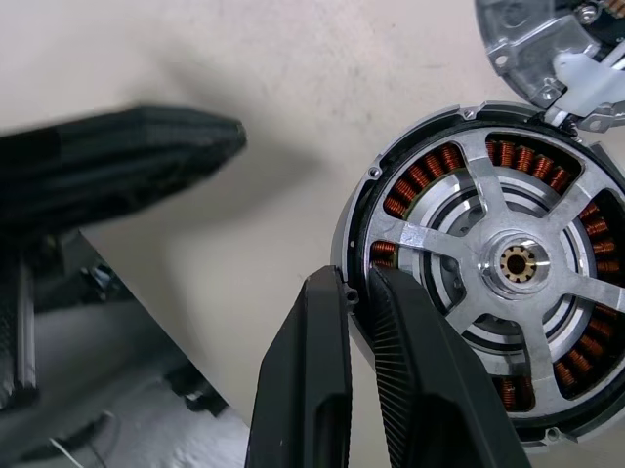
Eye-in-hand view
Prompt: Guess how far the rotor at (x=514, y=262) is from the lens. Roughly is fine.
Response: I'd say 9 cm.

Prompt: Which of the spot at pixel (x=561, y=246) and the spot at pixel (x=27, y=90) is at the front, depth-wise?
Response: The spot at pixel (x=561, y=246) is nearer the lens.

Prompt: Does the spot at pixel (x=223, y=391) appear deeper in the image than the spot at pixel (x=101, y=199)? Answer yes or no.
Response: yes

